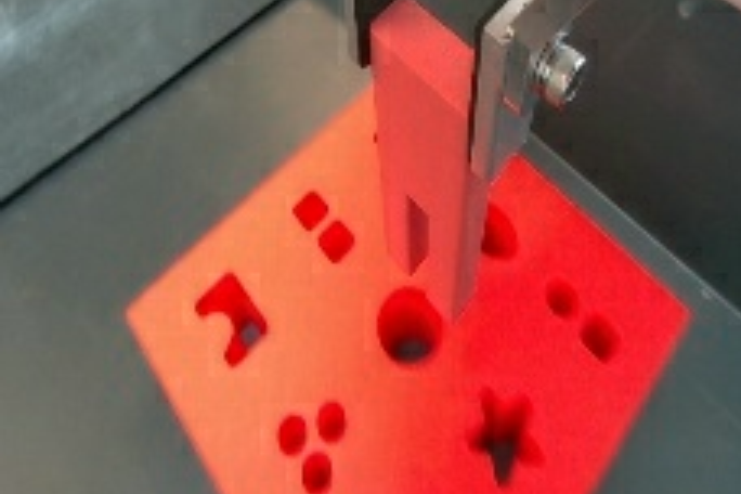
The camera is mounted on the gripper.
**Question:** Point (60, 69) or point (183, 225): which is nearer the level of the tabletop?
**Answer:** point (183, 225)

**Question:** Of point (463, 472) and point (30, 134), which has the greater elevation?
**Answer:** point (463, 472)

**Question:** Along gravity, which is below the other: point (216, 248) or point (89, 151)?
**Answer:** point (89, 151)

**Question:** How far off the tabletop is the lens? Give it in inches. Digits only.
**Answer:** 12.0

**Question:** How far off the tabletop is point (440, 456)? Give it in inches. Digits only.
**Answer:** 2.0

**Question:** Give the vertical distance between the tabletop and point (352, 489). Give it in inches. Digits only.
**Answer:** 2.0

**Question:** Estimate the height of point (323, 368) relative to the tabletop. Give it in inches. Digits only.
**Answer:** 2.0

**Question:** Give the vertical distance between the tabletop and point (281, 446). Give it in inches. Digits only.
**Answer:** 1.9

